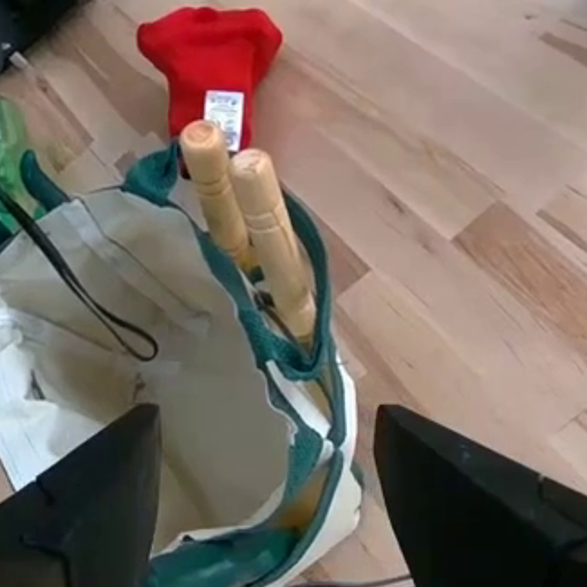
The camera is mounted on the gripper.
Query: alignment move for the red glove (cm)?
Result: 2.1 to the left / 9.6 up
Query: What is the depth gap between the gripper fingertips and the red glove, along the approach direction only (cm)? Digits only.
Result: 36.1
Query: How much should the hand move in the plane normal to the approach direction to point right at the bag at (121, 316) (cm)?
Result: 7.4 to the left / 6.8 down
